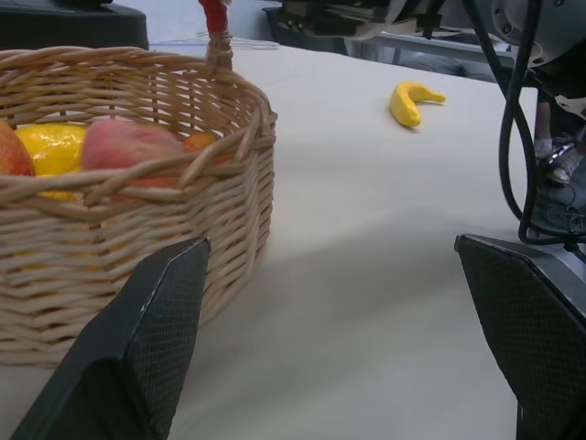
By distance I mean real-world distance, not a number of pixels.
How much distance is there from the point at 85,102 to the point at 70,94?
1.1cm

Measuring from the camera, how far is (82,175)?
0.408 ft

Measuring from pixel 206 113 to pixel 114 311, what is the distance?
0.784 ft

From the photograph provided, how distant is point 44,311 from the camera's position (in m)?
0.156

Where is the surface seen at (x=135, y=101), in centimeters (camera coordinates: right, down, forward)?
(-12.4, -9.6, 28.4)

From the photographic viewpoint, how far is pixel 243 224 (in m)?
0.186

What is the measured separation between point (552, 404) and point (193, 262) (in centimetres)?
7.8

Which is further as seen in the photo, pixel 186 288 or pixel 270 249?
pixel 270 249

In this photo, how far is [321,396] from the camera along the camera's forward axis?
0.176 meters

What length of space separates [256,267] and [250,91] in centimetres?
10.9

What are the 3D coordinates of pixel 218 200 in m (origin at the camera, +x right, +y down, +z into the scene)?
(-0.033, -0.010, 0.162)

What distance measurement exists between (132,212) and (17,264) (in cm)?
4.8

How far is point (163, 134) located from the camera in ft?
0.723

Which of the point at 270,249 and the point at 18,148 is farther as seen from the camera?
the point at 270,249

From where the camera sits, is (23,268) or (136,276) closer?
(136,276)

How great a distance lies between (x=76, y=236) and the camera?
0.441ft

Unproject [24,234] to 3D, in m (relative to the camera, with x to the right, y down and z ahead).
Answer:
(-0.097, 0.004, 0.129)

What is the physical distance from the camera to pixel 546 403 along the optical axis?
66mm

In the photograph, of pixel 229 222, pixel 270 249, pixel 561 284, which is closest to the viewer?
pixel 561 284

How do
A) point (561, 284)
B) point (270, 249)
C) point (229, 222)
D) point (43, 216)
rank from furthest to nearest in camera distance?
point (270, 249)
point (229, 222)
point (43, 216)
point (561, 284)

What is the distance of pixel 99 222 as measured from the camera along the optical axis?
134 mm

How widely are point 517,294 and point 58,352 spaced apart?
193 mm

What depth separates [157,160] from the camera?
0.440ft
